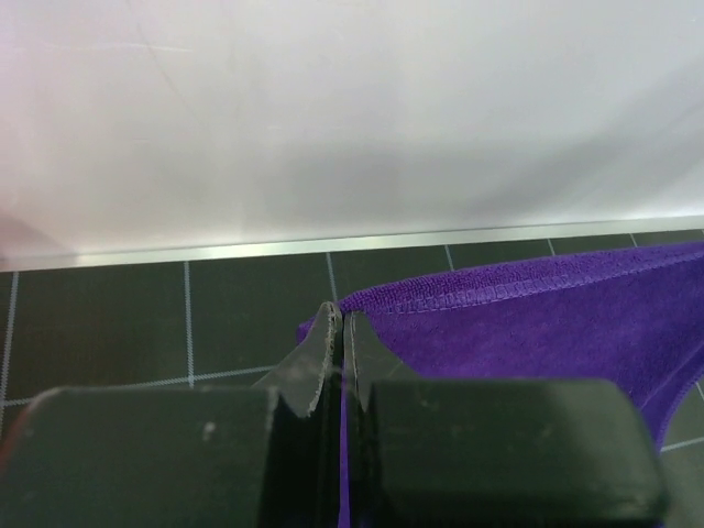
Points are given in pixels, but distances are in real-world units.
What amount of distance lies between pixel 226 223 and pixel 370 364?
22.9 cm

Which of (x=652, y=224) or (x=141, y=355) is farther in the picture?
(x=652, y=224)

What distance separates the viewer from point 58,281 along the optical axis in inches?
11.02

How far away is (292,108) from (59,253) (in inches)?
7.63

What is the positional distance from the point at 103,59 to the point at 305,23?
0.265ft

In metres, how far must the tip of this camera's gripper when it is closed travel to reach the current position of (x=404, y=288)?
0.025

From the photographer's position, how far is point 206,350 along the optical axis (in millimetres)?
286

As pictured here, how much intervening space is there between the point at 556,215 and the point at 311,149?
0.263m

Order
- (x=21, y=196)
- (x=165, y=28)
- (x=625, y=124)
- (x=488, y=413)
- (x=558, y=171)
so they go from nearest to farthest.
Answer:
1. (x=488, y=413)
2. (x=165, y=28)
3. (x=21, y=196)
4. (x=625, y=124)
5. (x=558, y=171)

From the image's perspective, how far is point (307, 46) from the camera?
0.595 ft

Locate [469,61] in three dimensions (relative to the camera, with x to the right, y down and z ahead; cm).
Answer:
(5.6, -9.9, 20.7)

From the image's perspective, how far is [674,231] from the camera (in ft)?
1.483

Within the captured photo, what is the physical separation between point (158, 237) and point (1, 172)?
96mm

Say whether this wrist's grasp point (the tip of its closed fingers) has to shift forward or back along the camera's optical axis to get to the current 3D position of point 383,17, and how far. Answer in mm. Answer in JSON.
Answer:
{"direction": "forward", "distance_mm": 26}

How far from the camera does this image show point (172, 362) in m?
0.278

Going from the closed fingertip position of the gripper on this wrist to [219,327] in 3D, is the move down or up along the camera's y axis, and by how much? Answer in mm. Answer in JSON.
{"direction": "down", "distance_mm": 23}

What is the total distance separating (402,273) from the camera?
0.348m

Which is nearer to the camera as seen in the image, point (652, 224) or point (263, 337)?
point (263, 337)

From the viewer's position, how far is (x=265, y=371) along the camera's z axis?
0.291m

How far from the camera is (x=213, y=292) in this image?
0.994 feet

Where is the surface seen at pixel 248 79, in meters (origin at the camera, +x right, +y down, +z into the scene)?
(-0.047, -0.083, 0.191)

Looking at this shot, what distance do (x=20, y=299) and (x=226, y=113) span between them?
0.616 ft

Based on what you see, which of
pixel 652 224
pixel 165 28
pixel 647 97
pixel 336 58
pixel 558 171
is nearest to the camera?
pixel 165 28

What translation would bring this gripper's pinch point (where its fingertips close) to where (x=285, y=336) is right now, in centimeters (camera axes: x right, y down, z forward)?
(-4.4, 3.1, 15.5)

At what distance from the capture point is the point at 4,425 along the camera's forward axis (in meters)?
0.243

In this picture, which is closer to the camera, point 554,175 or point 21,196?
point 21,196

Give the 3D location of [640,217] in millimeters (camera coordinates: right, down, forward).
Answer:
(300, -51, 446)
